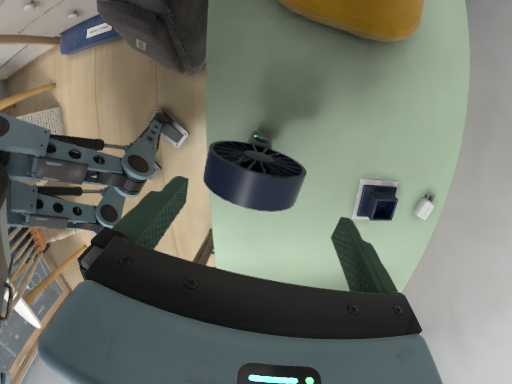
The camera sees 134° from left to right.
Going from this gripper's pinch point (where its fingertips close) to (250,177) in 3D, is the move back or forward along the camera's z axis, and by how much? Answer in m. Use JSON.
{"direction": "forward", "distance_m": 0.020}

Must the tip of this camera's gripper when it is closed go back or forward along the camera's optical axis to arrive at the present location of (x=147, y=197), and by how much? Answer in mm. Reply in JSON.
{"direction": "back", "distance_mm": 43}

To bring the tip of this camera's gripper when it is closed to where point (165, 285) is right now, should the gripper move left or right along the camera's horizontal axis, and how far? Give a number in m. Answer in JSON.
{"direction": "left", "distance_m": 0.030}

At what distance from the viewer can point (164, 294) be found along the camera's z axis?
0.05 metres

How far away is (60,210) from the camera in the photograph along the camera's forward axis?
0.46m

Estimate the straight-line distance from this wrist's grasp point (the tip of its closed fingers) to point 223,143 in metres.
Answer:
0.11

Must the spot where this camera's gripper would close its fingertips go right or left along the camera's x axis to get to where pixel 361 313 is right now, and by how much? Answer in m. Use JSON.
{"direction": "right", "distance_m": 0.028}

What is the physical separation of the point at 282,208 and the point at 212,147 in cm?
8.7

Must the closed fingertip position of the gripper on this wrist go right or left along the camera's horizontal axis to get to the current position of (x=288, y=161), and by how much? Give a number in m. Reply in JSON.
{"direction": "right", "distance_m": 0.031}

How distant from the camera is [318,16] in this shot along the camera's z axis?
235 mm

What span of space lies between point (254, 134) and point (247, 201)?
168 mm

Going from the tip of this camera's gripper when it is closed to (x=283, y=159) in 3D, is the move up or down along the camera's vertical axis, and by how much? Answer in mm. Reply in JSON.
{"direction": "up", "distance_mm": 49}

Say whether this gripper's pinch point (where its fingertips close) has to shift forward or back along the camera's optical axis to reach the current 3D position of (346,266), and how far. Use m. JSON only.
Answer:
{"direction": "back", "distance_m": 0.029}

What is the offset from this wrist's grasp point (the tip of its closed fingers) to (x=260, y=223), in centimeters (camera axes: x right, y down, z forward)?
(0.3, 5.1, 28.7)

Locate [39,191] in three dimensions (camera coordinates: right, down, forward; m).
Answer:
(-0.633, -0.001, 0.417)

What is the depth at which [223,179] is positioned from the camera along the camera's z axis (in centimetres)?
18.1

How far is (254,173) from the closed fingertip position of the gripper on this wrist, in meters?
0.03

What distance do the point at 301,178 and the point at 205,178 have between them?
0.09 meters

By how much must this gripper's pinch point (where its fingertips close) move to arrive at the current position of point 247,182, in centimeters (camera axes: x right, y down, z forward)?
(-1.2, -2.0, 2.2)

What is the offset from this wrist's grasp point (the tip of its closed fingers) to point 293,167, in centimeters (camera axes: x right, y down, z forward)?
(3.2, -3.7, 6.5)
